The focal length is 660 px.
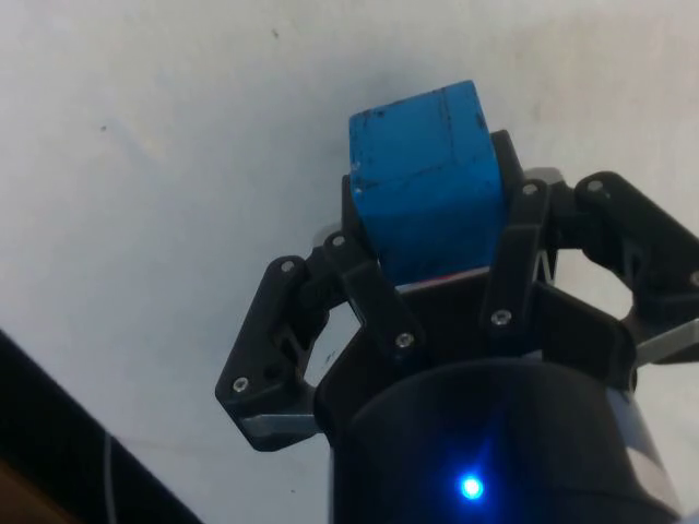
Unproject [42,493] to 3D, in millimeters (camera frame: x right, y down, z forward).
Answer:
(-361, 257, 782)

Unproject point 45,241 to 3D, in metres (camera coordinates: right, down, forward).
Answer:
(-0.196, -0.021, 0.428)

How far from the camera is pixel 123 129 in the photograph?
36.3cm

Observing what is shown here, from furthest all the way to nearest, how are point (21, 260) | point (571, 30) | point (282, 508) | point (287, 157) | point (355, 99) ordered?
point (282, 508), point (21, 260), point (287, 157), point (355, 99), point (571, 30)

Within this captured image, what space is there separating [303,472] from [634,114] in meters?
0.43

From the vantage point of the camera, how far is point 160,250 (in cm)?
42.7

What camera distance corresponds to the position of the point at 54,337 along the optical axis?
499 millimetres

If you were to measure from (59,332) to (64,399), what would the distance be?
0.10 meters

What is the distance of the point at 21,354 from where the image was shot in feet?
1.71

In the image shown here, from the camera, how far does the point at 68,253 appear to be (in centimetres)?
43.4

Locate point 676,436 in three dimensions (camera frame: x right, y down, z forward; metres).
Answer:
(0.260, 0.130, 0.537)

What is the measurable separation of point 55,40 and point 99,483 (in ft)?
1.95

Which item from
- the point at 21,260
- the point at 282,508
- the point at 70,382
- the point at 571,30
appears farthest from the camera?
the point at 282,508

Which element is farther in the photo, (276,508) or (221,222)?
(276,508)

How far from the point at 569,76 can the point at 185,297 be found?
28.0 cm

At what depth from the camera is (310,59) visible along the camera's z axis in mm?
327

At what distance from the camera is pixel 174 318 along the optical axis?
0.47m

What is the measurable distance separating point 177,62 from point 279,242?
4.95 inches

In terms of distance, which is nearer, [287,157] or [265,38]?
[265,38]

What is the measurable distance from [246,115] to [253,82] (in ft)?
0.07

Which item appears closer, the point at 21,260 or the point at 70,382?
the point at 21,260

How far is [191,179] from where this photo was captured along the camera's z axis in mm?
385

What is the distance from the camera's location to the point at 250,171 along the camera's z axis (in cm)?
37.8
